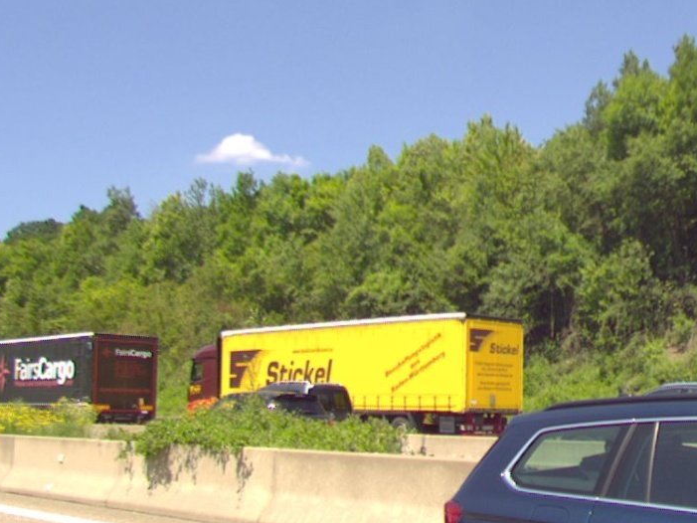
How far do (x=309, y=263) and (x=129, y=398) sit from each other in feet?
73.4

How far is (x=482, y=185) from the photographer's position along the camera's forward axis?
49677 millimetres

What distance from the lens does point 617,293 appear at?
136ft

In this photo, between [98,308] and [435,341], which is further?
[98,308]

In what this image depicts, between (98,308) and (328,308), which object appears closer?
(328,308)

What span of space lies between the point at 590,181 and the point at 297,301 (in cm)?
2367

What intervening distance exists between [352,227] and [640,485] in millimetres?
52074

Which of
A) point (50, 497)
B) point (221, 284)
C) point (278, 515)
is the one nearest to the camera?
point (278, 515)

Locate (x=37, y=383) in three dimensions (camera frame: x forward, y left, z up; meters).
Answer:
(43.96, 12.50, -5.02)

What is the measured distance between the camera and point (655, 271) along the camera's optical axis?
1669 inches

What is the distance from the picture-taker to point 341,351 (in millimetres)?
34419

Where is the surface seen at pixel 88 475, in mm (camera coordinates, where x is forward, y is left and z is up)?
(14104, 3414, -2833)

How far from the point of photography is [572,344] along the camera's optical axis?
44428 mm

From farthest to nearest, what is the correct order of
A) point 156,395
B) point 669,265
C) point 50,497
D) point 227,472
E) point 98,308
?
point 98,308, point 669,265, point 156,395, point 50,497, point 227,472

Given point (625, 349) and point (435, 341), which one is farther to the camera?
point (625, 349)

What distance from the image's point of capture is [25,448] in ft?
52.0

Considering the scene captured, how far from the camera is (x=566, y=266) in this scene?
42.9 metres

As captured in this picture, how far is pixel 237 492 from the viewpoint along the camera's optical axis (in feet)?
36.8

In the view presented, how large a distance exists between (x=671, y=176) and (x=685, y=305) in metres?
5.52

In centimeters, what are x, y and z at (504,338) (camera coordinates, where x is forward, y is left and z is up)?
(2847, -452, -212)

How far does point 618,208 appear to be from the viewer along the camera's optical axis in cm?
4340

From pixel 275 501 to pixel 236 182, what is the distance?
74.6 m

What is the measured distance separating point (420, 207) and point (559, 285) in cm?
1509
